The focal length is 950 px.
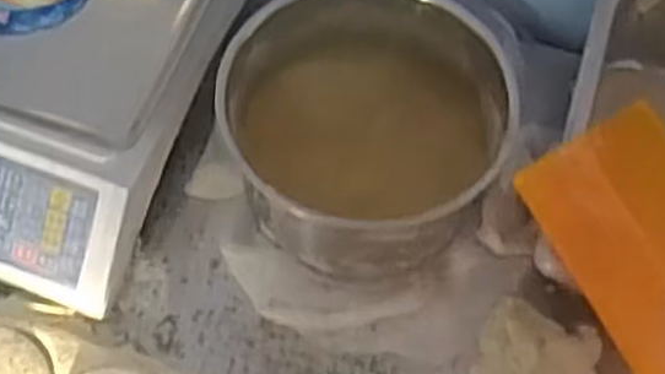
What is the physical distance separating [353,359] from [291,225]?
103 millimetres

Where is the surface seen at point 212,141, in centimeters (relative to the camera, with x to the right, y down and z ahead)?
(-8.8, -3.3, 69.0)

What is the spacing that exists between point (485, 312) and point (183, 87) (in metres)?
0.269

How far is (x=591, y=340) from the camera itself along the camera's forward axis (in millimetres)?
684

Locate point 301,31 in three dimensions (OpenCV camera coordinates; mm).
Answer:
(-24, -118, 714)

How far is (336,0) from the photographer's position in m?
0.707

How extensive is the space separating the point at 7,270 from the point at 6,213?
0.041 meters

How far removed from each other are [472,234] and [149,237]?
0.765 feet

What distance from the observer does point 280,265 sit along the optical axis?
27.04 inches

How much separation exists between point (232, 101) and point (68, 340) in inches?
8.23

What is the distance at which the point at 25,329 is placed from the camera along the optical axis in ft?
2.186

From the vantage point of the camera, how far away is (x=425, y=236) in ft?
2.298

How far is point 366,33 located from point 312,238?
0.536 ft

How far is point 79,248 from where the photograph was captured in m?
0.670

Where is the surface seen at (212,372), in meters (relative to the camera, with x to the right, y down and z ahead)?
(-0.084, 0.128, 0.662)

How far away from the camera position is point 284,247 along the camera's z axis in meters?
0.689

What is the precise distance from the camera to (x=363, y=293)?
0.690 meters

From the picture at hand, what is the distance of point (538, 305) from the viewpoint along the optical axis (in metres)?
0.693
